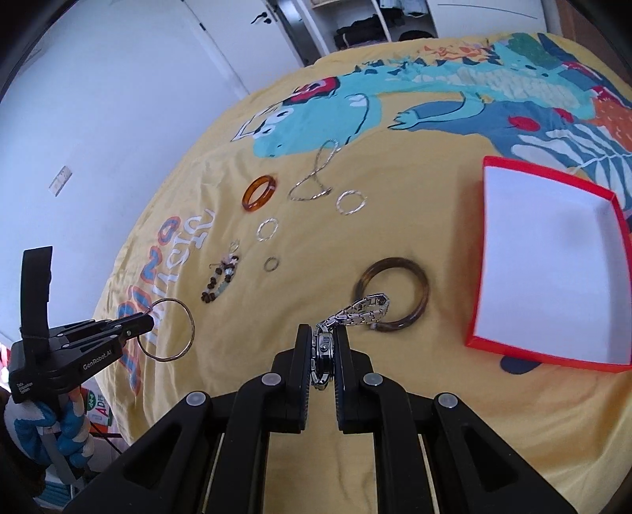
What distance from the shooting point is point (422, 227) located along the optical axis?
0.25 m

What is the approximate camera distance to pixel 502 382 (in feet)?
0.48

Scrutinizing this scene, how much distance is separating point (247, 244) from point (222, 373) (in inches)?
7.47

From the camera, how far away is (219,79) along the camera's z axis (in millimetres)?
1611

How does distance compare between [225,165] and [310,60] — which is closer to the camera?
[225,165]

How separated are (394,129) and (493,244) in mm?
258

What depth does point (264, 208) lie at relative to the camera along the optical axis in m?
0.38

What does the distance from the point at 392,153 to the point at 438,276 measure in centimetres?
20.8

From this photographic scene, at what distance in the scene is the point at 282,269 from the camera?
302 millimetres

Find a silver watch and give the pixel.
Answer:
(358, 310)

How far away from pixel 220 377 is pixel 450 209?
0.33 metres

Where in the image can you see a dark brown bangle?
(415, 277)

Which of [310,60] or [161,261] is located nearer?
[161,261]

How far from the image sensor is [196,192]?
52.1 centimetres

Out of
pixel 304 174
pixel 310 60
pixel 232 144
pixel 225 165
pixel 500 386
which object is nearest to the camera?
pixel 500 386

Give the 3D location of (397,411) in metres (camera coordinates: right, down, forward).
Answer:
(0.023, 0.043, 0.062)

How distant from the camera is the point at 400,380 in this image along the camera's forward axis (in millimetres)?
186

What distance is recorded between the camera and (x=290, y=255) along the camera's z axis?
0.31 metres

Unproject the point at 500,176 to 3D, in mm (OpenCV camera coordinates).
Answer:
(211, -110, 215)
